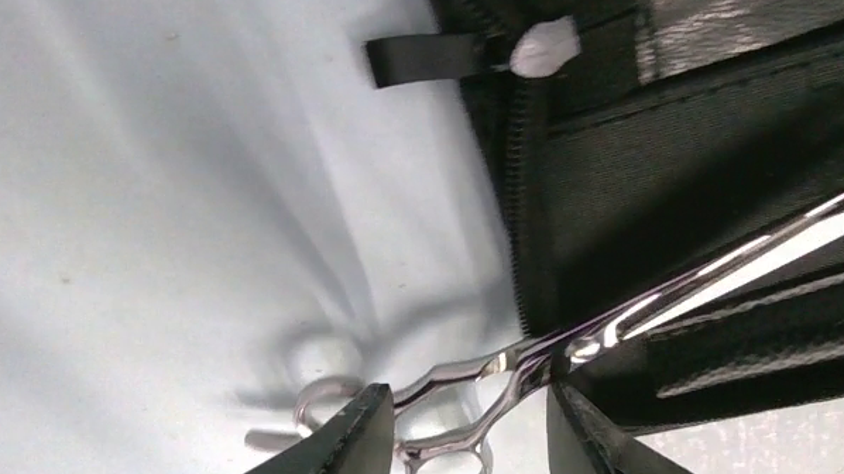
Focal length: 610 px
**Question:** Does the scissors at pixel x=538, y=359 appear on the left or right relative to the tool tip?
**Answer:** right

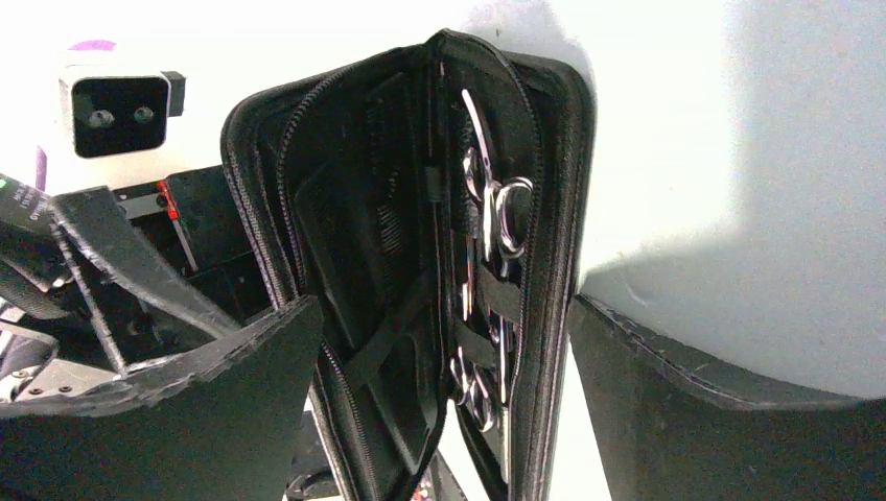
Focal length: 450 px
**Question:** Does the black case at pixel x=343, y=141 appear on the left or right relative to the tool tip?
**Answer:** left

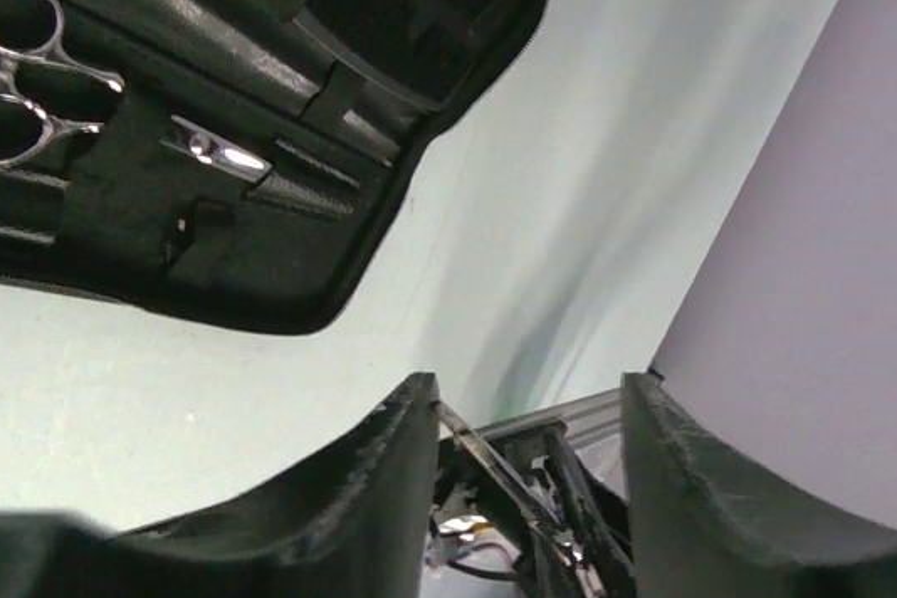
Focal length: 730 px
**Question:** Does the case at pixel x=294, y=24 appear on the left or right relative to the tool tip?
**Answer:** left

